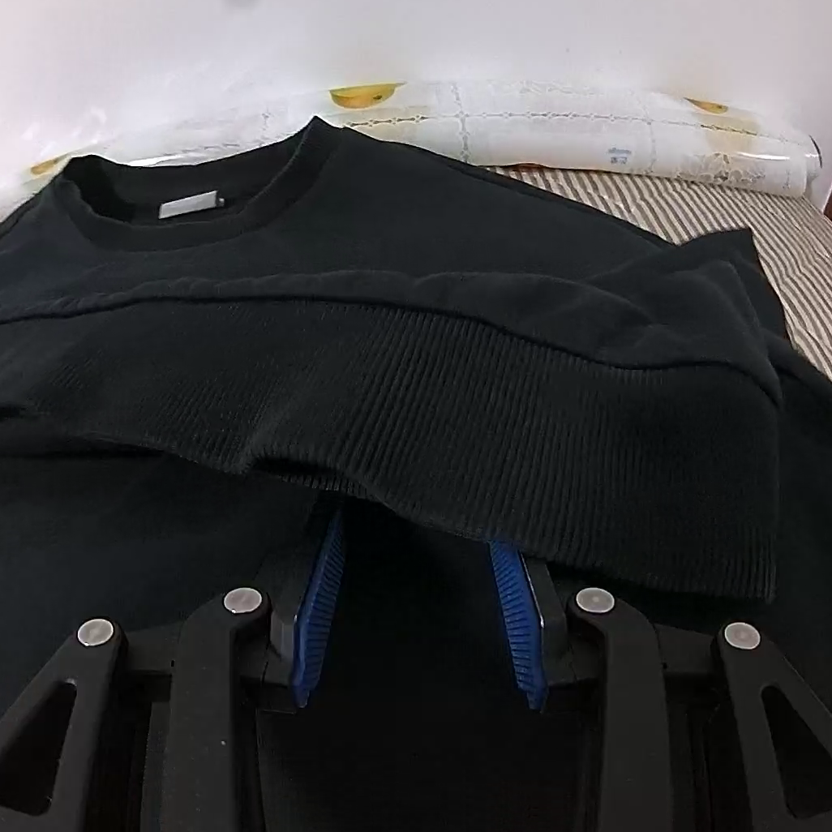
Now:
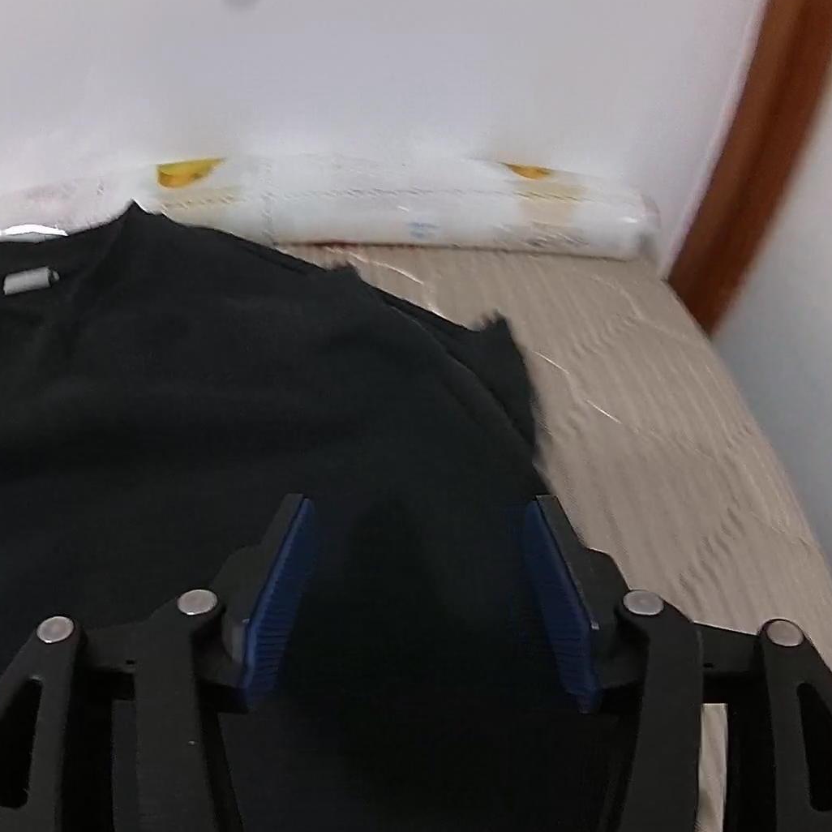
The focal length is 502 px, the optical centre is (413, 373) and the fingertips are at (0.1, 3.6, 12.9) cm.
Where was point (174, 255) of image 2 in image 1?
[368, 167]
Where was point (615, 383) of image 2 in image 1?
[819, 313]
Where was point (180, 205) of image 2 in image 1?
[365, 123]
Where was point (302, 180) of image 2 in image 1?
[492, 102]
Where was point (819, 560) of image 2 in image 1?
out of view
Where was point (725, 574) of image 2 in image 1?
out of view
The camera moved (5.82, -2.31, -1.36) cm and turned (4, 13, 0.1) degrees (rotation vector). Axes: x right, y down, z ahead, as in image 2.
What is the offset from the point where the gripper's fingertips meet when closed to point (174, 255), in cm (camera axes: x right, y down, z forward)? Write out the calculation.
Same point in image 1: (368, 167)
Lens distortion: too large to triangulate
Depth by eye ≈ 25.9 cm
Right of the camera ≈ -13.7 cm
Down from the camera ≈ -6.8 cm
From the fingertips = (right, down, depth) − fingertips = (-13.7, -6.8, 25.9) − (0.1, 3.6, 12.9) = (-13.8, -10.4, 13.0) cm
Between the fingers? no
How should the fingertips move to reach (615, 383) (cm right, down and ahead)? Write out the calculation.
Same point in image 1: (819, 313)
Lens distortion: too large to triangulate
Depth by eye ≈ 27.1 cm
Right of the camera ≈ 11.5 cm
Down from the camera ≈ 0.6 cm
From the fingertips = (right, down, depth) − fingertips = (11.5, 0.6, 27.1) − (0.1, 3.6, 12.9) = (11.4, -3.0, 14.2) cm
Between the fingers? no
